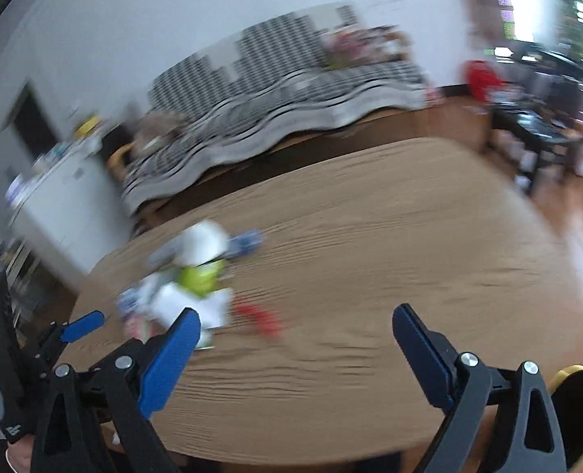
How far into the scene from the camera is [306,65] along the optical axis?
1.255m

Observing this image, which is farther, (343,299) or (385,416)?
(343,299)

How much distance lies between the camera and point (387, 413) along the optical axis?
0.633 ft

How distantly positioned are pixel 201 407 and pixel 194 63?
5.721 ft

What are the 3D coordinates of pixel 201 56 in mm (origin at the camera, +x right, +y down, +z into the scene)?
(-581, -1161, 1220)

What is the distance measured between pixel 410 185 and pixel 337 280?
0.727 feet

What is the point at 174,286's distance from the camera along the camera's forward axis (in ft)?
1.123

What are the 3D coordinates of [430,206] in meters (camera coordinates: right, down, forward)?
(0.220, -0.049, 0.352)

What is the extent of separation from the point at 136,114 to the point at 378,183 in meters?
1.764

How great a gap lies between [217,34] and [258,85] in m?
0.542

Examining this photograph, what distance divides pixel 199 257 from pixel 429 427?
390 mm

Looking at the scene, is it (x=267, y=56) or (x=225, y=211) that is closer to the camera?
(x=225, y=211)

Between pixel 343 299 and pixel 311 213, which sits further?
pixel 311 213

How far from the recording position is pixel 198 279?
14.48 inches

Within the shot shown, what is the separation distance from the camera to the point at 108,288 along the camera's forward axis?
1.809 feet

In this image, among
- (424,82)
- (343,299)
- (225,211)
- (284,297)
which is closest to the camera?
(343,299)

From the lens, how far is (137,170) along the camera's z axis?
1156 millimetres

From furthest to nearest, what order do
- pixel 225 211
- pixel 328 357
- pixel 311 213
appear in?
pixel 225 211, pixel 311 213, pixel 328 357

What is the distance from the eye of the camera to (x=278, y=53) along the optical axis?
1.222 metres

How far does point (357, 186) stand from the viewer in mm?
447

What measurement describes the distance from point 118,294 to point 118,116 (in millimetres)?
1754

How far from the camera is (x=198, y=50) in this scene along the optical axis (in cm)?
126.6

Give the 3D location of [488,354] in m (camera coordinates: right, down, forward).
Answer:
(0.212, 0.127, 0.184)
